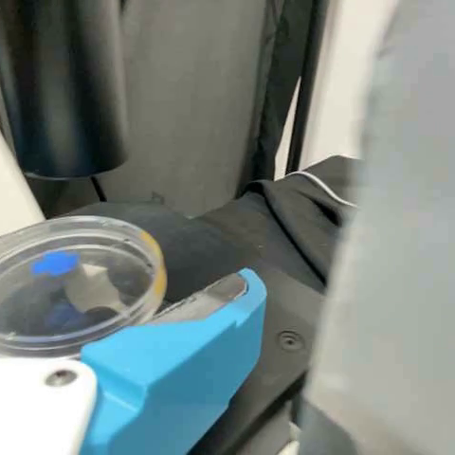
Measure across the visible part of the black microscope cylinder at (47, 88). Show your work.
Physical size ≈ 4.2 cm
Edges: (1, 91), (123, 84)
Size in the image = sqrt((123 - 1)^2 + (91 - 84)^2) = 122 px
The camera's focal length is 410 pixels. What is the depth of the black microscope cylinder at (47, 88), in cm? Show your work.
Distance from the camera = focal length * physical size / size in the image = 410 * 4.2 / 122 = 14.1 cm
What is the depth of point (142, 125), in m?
0.851
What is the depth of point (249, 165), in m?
1.034
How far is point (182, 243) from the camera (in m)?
0.260
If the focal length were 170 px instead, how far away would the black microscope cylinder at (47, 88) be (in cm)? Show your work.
Distance from the camera = focal length * physical size / size in the image = 170 * 4.2 / 122 = 5.9 cm
